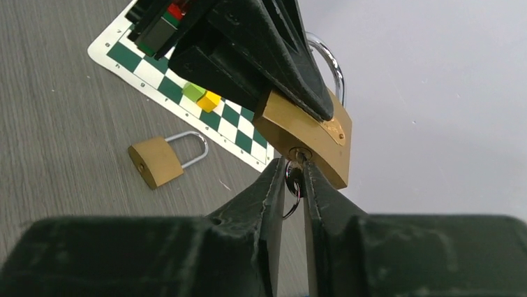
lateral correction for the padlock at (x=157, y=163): Left.
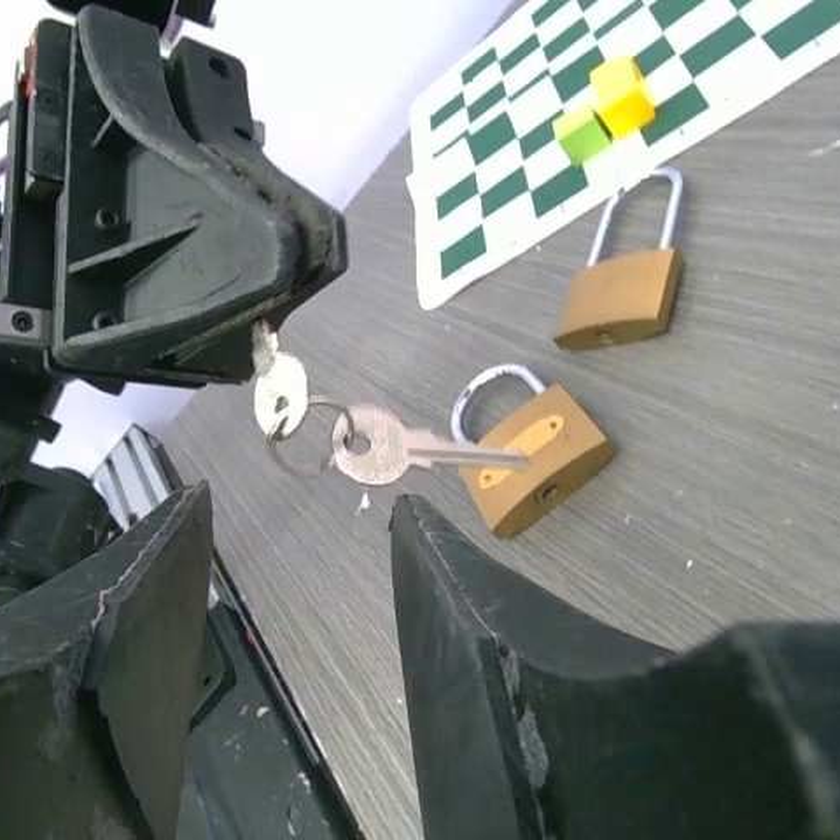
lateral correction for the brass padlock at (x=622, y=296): Right.
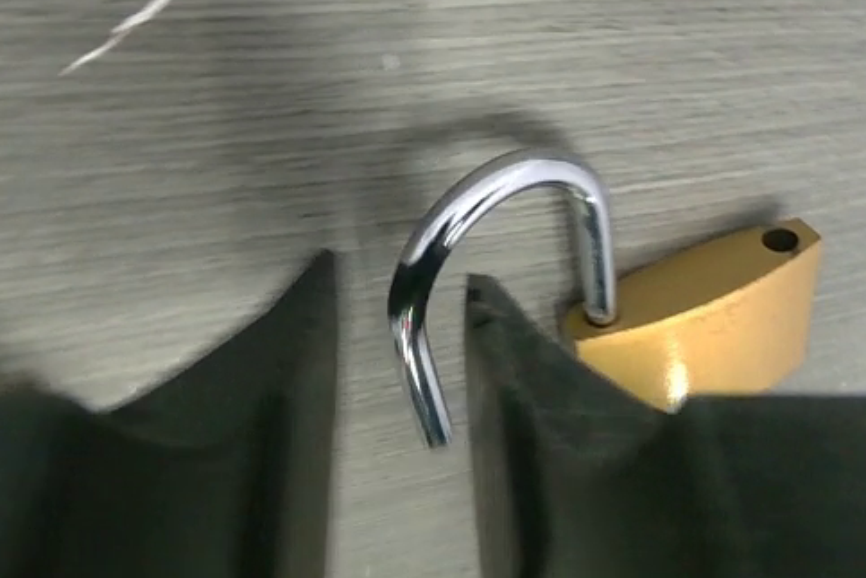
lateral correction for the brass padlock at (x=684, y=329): Right.
